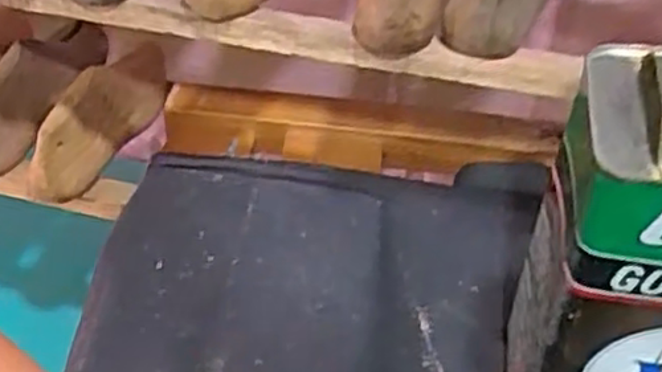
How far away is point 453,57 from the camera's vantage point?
0.570 m

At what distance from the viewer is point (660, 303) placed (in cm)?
45.5

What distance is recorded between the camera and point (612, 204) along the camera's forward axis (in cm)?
41.7

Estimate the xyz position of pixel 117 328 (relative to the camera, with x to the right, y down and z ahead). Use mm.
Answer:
(-158, 106, 590)

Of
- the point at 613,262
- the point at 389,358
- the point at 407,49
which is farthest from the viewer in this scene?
the point at 389,358

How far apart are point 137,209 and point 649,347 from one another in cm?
41.0

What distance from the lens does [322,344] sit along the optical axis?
0.603 meters

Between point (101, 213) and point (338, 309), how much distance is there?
0.246 m

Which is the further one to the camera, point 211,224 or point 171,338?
point 211,224

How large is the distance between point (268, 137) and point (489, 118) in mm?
203

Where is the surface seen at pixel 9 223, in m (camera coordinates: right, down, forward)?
(-0.377, 0.044, 0.921)

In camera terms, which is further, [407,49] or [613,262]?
[407,49]

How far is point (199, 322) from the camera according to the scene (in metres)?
0.600

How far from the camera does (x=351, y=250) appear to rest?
67.1 centimetres

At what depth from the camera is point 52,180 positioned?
28.10 inches

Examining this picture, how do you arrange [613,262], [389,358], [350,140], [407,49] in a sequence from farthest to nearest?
[350,140] → [389,358] → [407,49] → [613,262]

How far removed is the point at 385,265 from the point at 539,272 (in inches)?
6.79

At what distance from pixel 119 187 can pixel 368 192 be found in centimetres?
22.7

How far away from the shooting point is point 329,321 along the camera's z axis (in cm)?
62.1

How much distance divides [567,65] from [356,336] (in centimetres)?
23.9

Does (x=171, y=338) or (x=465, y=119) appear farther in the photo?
(x=465, y=119)

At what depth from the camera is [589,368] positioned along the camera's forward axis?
0.500 metres

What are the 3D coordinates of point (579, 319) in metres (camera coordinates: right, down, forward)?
(0.134, 0.074, 0.477)
